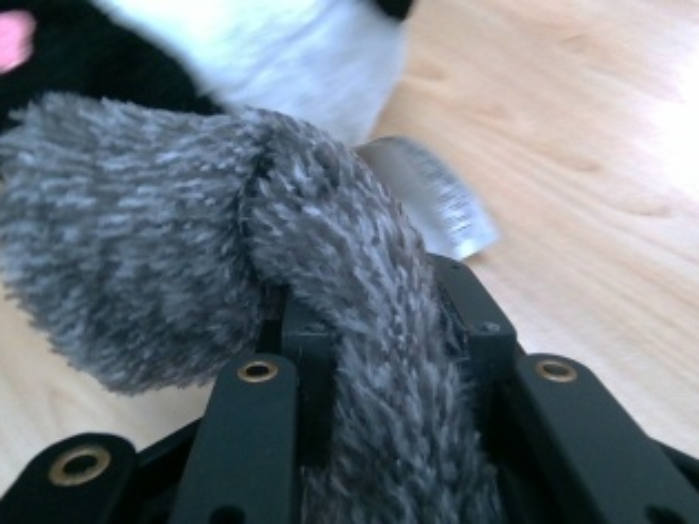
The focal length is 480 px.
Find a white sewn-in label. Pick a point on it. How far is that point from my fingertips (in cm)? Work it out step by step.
Where the fingertips would meet: pixel (376, 294), depth ≈ 11.2 cm
White sewn-in label: pixel (429, 194), depth ≈ 19.4 cm
Ahead = object depth - fingertip depth = 19.4 - 11.2 = 8.2 cm
Right of the fingertips ≈ 2.8 cm
Down from the fingertips ≈ -3.5 cm
Straight-line distance = √(ahead² + right² + down²) = √(8.2² + 2.8² + (-3.5)²) = 9.3 cm
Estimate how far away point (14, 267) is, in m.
0.089
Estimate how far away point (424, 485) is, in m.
0.068
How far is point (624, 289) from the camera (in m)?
0.190
